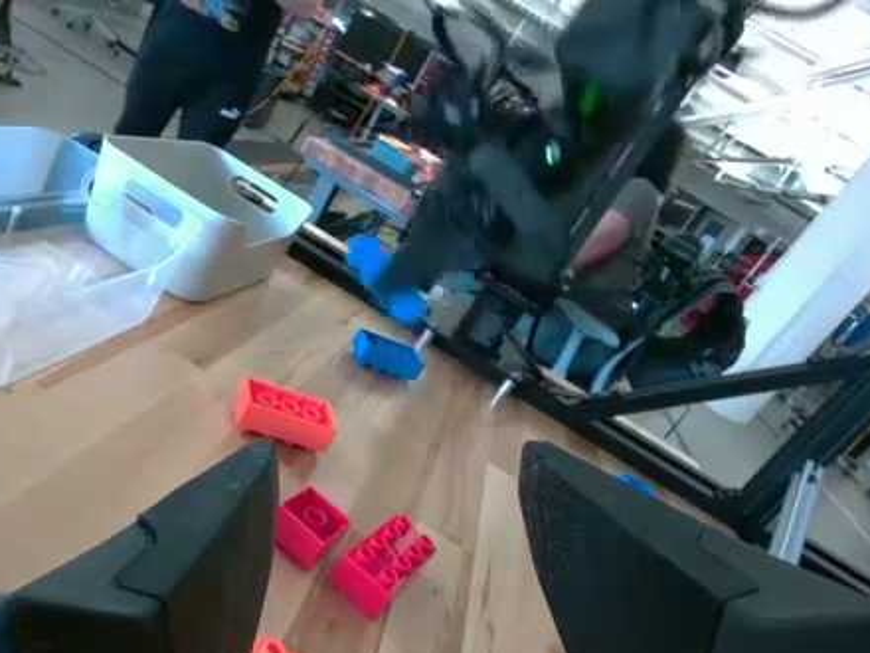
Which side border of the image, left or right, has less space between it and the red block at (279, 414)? left
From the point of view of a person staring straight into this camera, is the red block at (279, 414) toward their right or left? right
